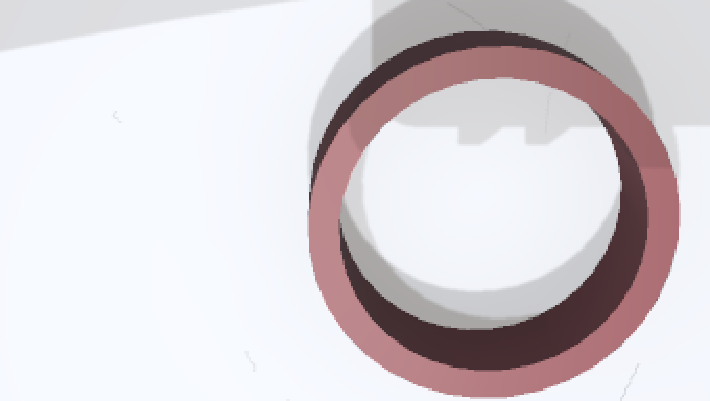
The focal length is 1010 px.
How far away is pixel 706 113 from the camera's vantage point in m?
0.267

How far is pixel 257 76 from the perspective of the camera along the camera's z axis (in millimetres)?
260

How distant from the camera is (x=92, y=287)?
0.911 feet

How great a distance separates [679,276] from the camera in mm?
281

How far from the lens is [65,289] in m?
0.278

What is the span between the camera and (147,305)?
0.918ft

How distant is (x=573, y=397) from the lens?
11.49 inches

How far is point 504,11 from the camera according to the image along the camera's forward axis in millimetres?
257
